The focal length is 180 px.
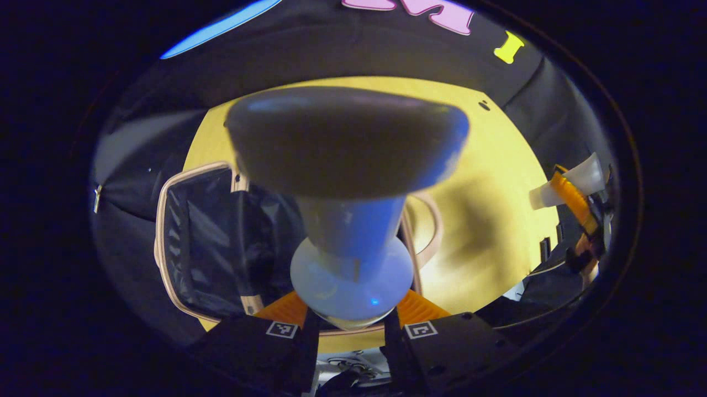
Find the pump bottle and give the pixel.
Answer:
(351, 220)

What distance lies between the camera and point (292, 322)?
70 mm

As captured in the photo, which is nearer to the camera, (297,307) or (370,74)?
(297,307)

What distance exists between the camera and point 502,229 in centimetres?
34.0

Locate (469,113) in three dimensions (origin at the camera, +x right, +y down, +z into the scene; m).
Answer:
(0.393, -0.356, 0.461)

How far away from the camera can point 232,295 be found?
0.655 ft

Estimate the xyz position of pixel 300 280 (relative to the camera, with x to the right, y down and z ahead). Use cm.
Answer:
(-2.9, 4.5, 8.0)

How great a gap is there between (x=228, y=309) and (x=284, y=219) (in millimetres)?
224

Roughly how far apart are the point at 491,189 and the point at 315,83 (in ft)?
2.057

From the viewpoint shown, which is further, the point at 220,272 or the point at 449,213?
the point at 449,213

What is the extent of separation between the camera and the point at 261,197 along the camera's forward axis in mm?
272

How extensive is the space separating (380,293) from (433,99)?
0.630 meters

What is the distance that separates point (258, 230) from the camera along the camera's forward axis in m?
0.247

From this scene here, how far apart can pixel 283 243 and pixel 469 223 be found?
375mm

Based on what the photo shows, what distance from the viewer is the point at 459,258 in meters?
0.314

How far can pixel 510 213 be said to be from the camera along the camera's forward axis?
35.5 cm

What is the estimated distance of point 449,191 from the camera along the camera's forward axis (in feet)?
1.188
